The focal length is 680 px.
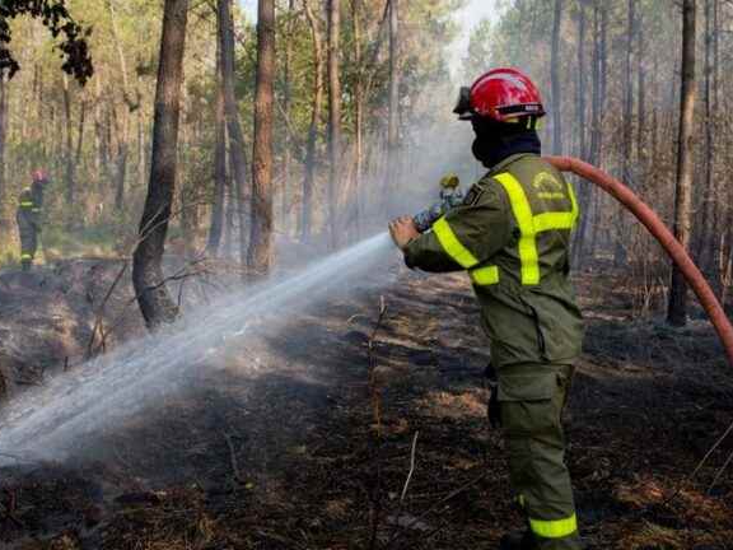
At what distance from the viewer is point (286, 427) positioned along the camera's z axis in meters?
5.72

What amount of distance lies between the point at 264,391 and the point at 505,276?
4237mm

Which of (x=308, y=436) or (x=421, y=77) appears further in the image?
(x=421, y=77)

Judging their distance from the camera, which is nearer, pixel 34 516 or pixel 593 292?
pixel 34 516

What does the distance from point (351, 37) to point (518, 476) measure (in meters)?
23.5

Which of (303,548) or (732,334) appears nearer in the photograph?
(732,334)

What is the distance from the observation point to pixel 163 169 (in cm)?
794

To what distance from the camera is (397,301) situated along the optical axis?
12832mm

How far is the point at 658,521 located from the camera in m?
3.77

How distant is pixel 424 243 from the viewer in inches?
116

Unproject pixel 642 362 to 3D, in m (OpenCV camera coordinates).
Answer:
(3.33, 1.05, 8.08)

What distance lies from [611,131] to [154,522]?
12385mm

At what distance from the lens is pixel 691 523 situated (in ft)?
12.3

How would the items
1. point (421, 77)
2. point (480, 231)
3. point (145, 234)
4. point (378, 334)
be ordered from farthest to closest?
point (421, 77), point (378, 334), point (145, 234), point (480, 231)

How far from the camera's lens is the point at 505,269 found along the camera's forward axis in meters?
2.99

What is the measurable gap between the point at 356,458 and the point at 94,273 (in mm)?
10762

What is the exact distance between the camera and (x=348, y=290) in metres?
13.5

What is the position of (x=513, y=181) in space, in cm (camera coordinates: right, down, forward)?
(63, -40, 292)

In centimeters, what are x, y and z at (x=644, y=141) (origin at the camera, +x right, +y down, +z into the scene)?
(563, -269, 1355)

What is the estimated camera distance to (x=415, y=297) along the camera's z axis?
13.5 metres

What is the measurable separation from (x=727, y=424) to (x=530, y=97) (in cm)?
406

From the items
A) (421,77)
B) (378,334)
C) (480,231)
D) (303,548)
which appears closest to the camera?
(480,231)

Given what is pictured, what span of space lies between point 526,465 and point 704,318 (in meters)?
9.13
